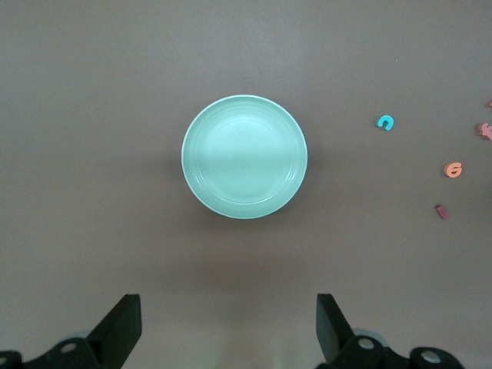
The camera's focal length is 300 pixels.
Input: Q: lateral offset of the green plate @ (244, 151) from the end effector's fingertips. Answer in centimetres.
Output: right: 0.4 cm
Input: Along the gripper's pointing direction, would the green plate @ (244, 151) lie beyond a 70 cm advance?
Output: no
Input: Robot, how far up or down in your own frame do you need to shift to line up with the green plate @ (244, 151)? Answer in centimetres.
Output: up: 9.2 cm
